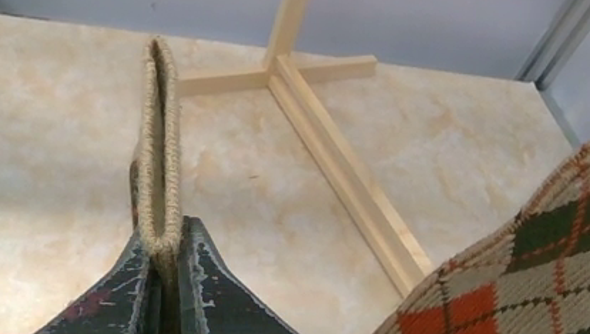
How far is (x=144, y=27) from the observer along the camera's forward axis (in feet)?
2.521

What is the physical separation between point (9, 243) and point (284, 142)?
289 millimetres

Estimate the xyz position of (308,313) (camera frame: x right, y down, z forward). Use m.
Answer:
(0.008, 0.117, 0.508)

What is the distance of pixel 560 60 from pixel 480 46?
98 mm

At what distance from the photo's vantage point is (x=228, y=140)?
2.020 feet

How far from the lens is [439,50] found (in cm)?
85.7

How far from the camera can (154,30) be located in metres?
0.773

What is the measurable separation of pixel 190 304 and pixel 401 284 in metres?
0.466

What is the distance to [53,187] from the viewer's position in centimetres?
51.4

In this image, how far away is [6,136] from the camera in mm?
536

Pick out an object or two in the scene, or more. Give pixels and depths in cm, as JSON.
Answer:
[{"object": "held sock", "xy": [157, 144], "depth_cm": 13.2}]

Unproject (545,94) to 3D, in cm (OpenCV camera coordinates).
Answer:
(32.1, -9.5, 86.7)

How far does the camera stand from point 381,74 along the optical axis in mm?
769

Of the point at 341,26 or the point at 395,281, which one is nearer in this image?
the point at 395,281

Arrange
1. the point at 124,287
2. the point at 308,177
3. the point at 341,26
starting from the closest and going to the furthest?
1. the point at 124,287
2. the point at 308,177
3. the point at 341,26

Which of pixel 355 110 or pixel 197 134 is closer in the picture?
pixel 197 134

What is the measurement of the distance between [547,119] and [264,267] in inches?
17.69

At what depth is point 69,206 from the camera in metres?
0.506
